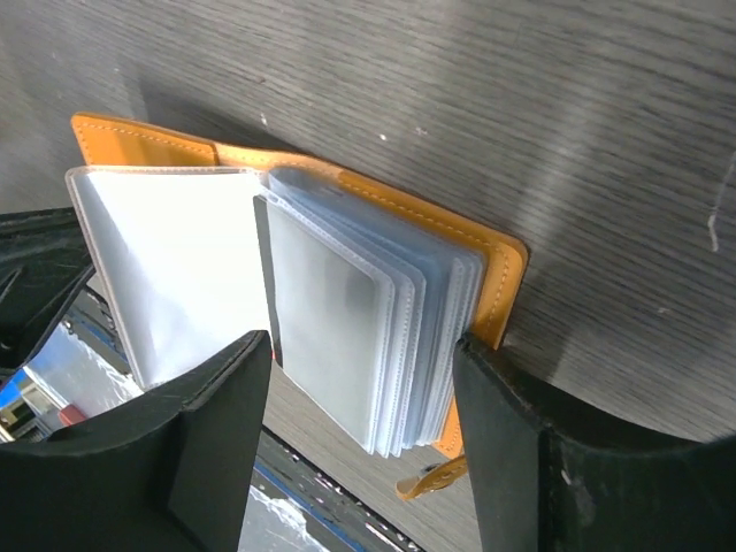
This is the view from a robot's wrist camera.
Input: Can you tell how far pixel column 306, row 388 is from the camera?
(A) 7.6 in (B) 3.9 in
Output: (A) 7.6 in
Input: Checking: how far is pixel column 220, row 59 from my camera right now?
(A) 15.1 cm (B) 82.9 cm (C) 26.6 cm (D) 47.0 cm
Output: (A) 15.1 cm
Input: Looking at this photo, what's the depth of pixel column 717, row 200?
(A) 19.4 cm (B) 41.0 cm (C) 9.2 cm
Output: (C) 9.2 cm
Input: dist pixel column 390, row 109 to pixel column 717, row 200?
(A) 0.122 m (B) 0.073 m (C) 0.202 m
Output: (B) 0.073 m
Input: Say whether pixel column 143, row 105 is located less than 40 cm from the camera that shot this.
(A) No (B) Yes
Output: (B) Yes
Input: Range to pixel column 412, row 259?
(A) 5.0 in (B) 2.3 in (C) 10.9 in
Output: (A) 5.0 in
